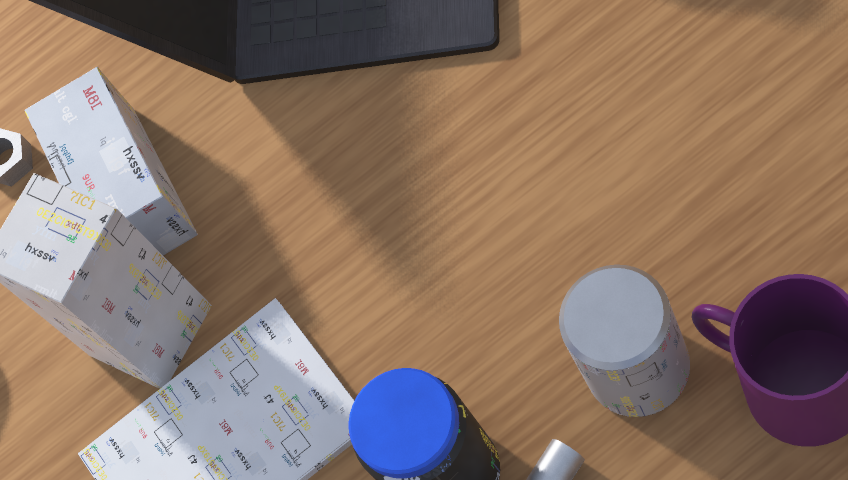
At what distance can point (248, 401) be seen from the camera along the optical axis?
1.438 metres

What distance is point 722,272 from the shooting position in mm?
1395

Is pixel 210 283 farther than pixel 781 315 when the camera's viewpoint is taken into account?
Yes

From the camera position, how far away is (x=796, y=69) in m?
1.441

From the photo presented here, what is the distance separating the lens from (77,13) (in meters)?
1.449

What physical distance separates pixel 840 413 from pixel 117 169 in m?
0.559

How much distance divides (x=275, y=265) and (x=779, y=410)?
0.416m

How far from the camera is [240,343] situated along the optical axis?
4.784 ft

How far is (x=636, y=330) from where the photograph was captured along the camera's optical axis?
127.7cm

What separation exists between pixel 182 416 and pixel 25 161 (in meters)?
0.264

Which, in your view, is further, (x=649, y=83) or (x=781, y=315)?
(x=649, y=83)

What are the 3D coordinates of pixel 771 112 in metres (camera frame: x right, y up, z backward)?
(0.254, 0.093, -1.433)

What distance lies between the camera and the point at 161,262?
1.397 meters

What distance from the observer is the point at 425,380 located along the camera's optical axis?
1.278 metres

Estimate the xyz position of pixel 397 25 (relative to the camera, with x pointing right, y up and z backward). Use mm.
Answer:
(-21, 167, -1527)

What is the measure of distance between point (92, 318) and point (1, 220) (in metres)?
0.256

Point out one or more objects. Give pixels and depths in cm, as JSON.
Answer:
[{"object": "can", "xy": [625, 340], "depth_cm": 127.6}, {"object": "mug", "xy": [789, 356], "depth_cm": 135.5}]
